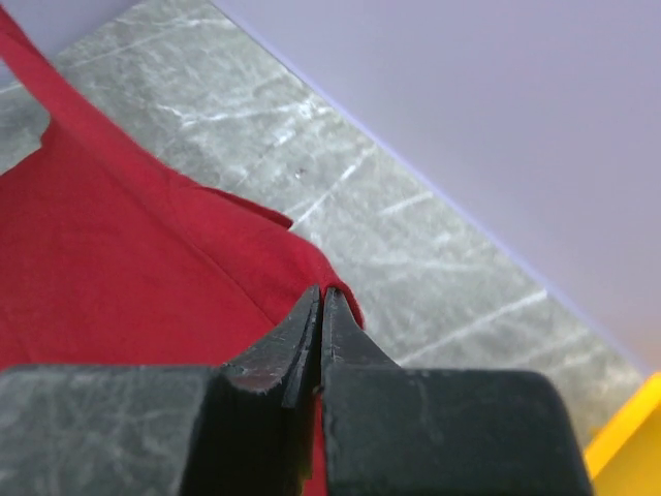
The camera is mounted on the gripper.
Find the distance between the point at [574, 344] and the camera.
350 millimeters, roughly.
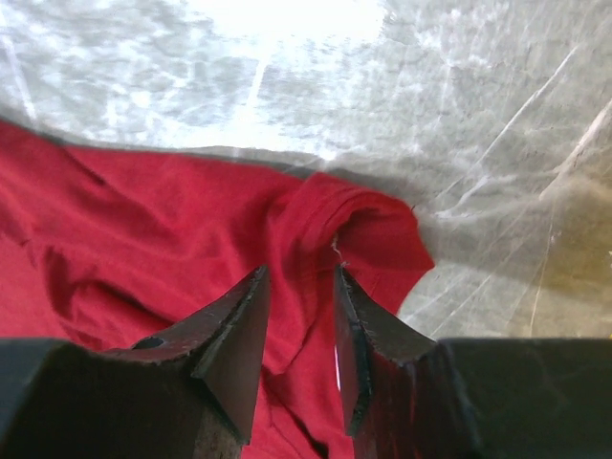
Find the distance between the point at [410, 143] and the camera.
144 millimeters, roughly.
